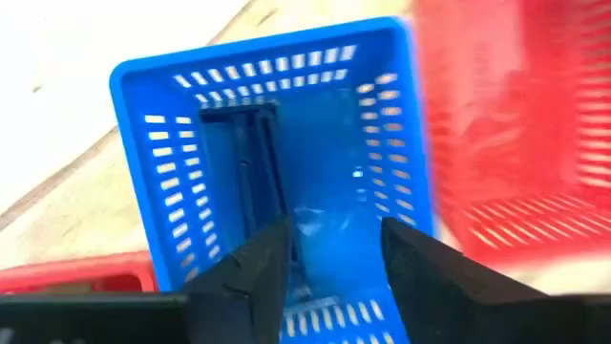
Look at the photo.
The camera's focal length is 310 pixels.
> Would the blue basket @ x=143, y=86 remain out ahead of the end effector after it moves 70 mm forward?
Nope.
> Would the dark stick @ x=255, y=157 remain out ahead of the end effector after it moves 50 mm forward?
Yep.
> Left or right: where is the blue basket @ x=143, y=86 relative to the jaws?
left
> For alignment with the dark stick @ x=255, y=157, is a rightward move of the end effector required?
Nope.
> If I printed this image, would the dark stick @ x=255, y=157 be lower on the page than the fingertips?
Nope.
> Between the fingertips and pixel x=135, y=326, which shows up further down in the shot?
Pixel x=135, y=326.
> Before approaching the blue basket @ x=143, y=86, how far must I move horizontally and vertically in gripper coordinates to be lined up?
Left: 75 mm, then up: 47 mm.
